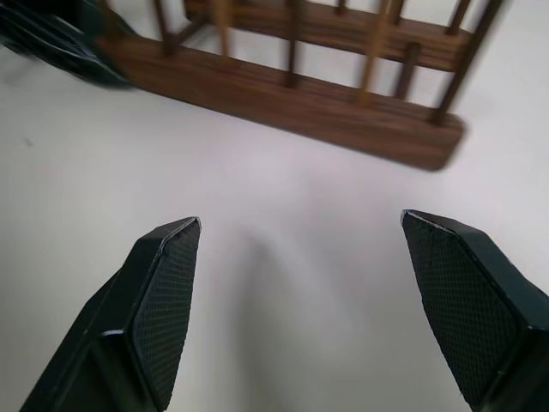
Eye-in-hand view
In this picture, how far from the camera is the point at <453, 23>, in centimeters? The point at <453, 23> sits 23.0 centimeters from the camera.
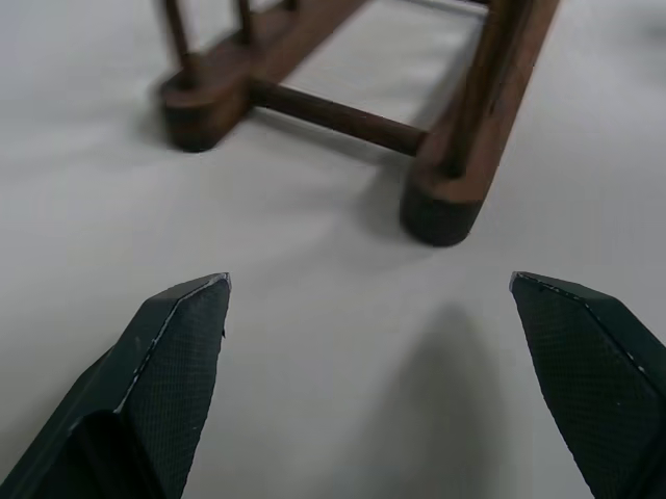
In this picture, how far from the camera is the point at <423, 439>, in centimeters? The point at <423, 439> sits 10.1 centimeters from the camera.
